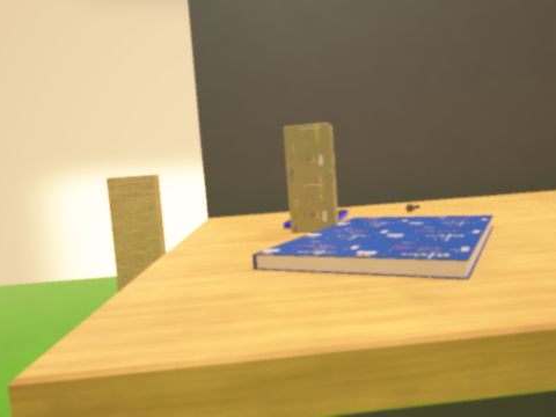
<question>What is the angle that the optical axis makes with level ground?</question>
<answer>4°</answer>
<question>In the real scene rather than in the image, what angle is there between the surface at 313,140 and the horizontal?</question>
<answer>90°</answer>
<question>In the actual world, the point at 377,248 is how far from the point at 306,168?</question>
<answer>21.1 cm</answer>
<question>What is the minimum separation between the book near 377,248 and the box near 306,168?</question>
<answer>1.2 cm</answer>
